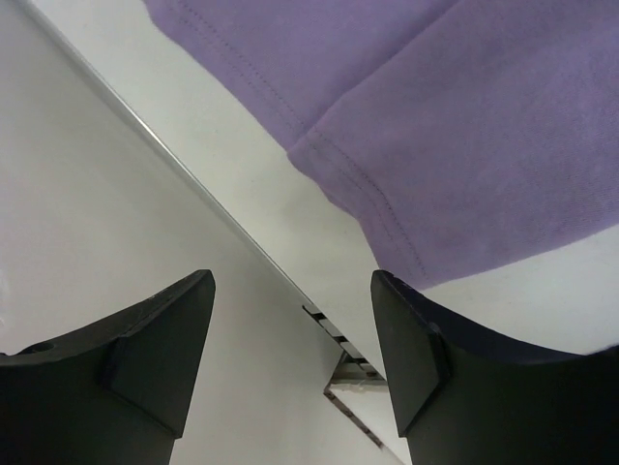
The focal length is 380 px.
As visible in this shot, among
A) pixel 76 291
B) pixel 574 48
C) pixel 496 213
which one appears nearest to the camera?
pixel 574 48

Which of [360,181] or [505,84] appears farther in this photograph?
[360,181]

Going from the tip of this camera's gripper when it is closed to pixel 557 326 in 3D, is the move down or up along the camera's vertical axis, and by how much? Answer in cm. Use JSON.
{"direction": "down", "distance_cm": 2.6}

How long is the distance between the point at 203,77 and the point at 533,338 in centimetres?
20.9

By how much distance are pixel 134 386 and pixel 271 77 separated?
130 mm

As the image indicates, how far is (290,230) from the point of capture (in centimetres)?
22.7

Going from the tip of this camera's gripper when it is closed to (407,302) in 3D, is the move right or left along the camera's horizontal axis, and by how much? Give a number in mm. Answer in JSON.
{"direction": "right", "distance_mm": 34}

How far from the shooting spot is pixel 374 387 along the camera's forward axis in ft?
1.01

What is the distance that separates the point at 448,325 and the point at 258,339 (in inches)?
10.71

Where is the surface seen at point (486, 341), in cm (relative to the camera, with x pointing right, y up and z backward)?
(3.7, -2.1, -7.6)

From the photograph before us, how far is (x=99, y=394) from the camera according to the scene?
0.07 meters

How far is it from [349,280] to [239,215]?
8.1cm

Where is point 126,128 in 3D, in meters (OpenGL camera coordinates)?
(-0.114, 0.071, -0.242)

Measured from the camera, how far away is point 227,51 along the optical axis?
0.16m

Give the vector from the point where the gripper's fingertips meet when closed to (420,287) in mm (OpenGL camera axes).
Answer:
(63, -8, -36)

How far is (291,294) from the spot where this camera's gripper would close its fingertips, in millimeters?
145

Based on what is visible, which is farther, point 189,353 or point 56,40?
point 56,40

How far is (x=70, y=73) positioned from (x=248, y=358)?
0.817 feet

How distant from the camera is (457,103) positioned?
0.431 feet

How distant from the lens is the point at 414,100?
0.453ft

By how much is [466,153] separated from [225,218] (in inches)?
6.30

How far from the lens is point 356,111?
15.1 centimetres

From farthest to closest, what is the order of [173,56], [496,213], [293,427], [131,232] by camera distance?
[293,427] > [131,232] > [173,56] > [496,213]

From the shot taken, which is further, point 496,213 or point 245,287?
point 245,287

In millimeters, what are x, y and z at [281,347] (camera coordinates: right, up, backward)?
(-19, -102, -353)

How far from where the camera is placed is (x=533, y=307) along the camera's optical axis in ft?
0.58

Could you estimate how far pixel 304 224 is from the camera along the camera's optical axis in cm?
21.7
